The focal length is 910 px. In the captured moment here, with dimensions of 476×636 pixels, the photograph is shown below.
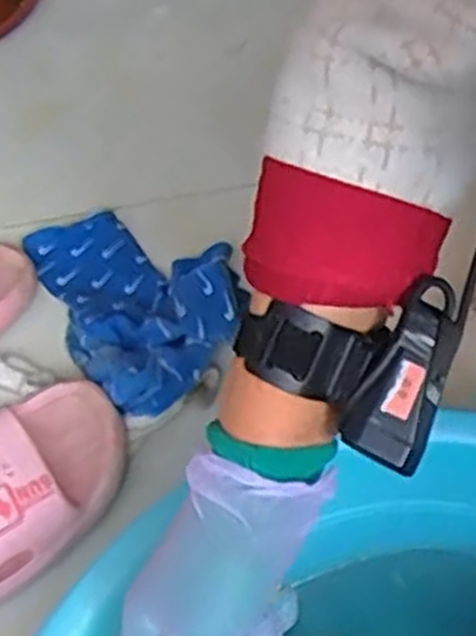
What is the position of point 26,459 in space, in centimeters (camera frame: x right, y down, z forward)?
(-13.8, 9.0, 64.8)

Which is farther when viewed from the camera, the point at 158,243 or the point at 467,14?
the point at 158,243

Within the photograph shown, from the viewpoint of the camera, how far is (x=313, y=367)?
0.408 meters

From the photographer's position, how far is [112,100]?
3.083ft

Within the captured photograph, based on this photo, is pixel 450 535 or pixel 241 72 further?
pixel 241 72

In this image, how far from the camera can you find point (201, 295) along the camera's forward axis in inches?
28.19

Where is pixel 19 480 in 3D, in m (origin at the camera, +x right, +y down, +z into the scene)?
(-0.140, 0.102, 0.636)

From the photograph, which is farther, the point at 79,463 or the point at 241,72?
the point at 241,72

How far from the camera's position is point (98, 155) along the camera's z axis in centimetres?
89.9

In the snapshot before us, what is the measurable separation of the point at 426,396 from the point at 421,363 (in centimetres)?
1.4

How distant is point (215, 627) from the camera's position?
0.415 metres

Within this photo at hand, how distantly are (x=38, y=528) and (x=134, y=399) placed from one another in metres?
0.101

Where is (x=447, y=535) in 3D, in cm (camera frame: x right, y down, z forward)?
(12.4, 12.6, 55.2)

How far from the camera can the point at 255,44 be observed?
978mm

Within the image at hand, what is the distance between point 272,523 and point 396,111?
18.6 centimetres

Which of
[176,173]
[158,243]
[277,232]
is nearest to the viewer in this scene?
[277,232]

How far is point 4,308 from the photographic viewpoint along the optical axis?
29.92 inches

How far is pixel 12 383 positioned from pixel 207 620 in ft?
1.138

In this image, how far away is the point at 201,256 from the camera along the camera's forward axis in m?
0.758

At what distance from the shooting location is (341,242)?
39.5 centimetres

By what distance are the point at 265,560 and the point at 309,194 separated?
0.523 feet

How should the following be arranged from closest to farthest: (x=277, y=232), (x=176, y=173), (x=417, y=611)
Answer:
(x=277, y=232) → (x=417, y=611) → (x=176, y=173)

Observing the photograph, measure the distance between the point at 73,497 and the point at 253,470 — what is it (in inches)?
11.49
